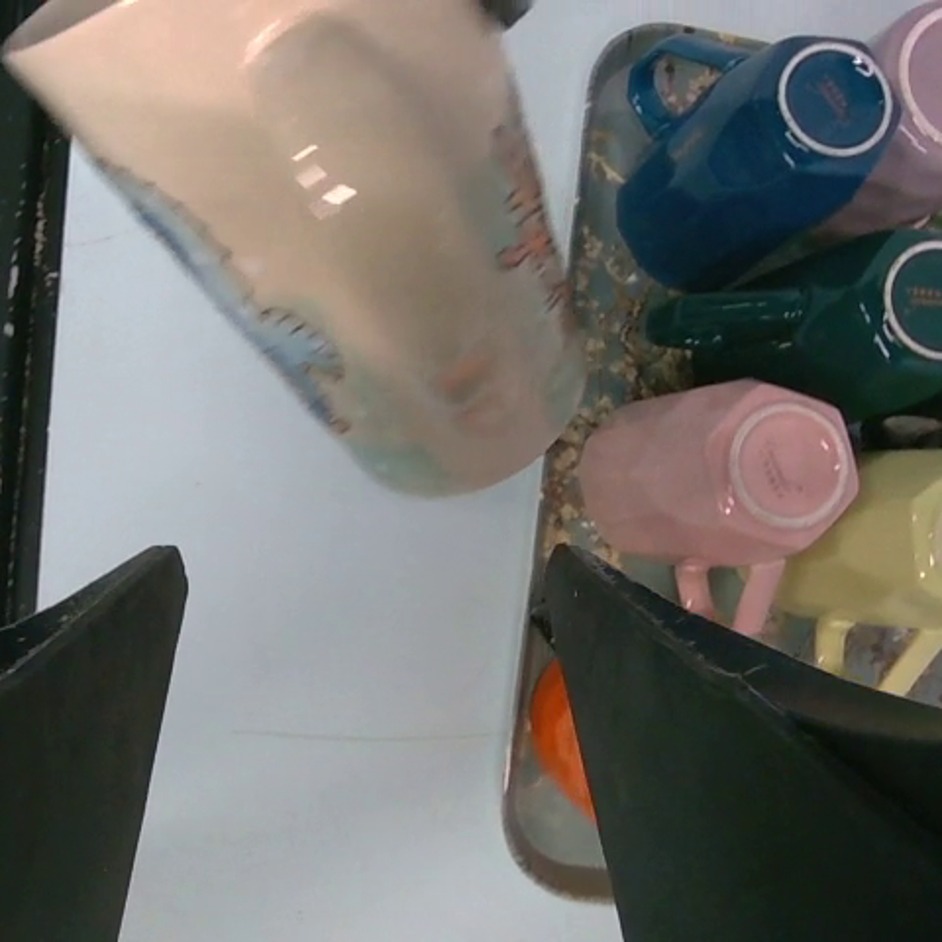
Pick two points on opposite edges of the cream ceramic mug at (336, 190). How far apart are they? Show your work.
True size ≈ 7.8 cm
Endpoints: (214, 299), (501, 46)
Apparent size = √((501 − 214)² + (299 − 46)²) = 383 px
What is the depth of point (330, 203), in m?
0.14
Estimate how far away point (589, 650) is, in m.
0.12
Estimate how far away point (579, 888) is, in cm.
37.6
